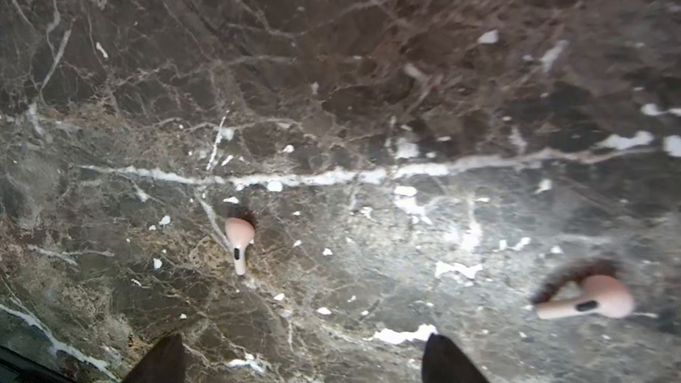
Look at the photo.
(1) Is it true or false that the marble seen at <446, 55> lies on the side of the earbud seen at <607, 299> opposite the left?
Solution: False
(2) If y coordinates were measured upward from the bottom edge of the photo, which of the marble seen at <446, 55> or the earbud seen at <607, 299> would have the larger y?
Solution: The marble
(3) From the camera's view, which way should the gripper move to reach the earbud seen at <607, 299>: right or left?
Solution: Right
